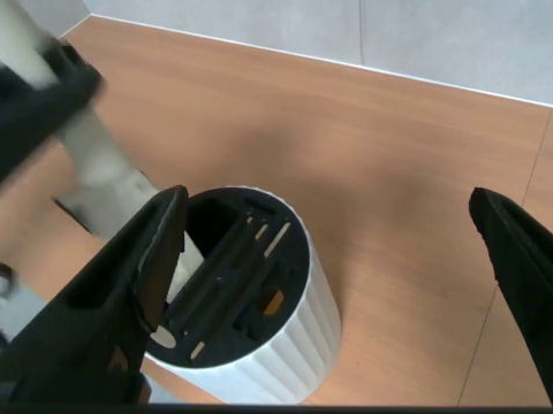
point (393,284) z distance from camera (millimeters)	470
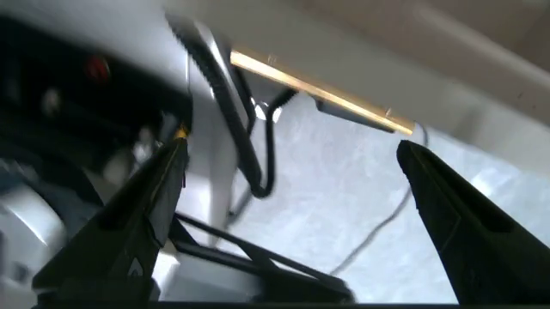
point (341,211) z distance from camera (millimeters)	971
